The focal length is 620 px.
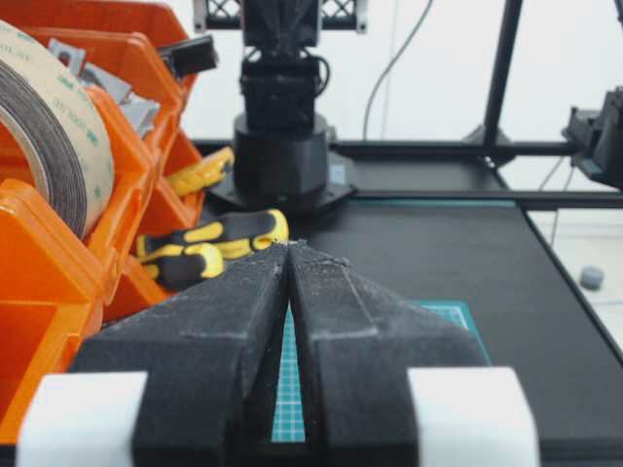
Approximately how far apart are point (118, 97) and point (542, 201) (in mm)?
647

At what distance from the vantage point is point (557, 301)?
641 mm

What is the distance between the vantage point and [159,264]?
0.37 m

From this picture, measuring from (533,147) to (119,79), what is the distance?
75.5 centimetres

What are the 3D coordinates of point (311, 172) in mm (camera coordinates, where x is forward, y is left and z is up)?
(774, -13, 71)

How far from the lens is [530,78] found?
2.01m

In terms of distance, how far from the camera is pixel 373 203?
80.9 centimetres

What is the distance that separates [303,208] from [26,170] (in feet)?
1.54

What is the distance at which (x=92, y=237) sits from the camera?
0.25 metres

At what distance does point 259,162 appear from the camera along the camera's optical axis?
75.8 centimetres

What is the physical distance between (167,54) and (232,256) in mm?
142

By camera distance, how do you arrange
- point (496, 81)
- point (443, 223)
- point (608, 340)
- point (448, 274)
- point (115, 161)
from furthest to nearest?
1. point (496, 81)
2. point (443, 223)
3. point (448, 274)
4. point (608, 340)
5. point (115, 161)

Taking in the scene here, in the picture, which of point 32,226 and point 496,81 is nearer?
point 32,226

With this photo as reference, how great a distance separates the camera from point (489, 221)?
0.78 metres

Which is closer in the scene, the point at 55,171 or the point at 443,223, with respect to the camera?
the point at 55,171

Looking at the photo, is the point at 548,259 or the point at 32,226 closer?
the point at 32,226

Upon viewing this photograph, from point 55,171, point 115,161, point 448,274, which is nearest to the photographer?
point 55,171

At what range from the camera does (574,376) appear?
544mm

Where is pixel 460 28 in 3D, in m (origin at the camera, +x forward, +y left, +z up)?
(1.900, -0.493, 0.618)

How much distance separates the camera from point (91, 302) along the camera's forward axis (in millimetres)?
216

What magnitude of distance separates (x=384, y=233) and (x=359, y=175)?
167 mm

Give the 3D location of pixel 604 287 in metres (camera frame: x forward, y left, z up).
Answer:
(1.966, -0.968, -0.184)

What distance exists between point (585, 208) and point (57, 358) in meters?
0.80
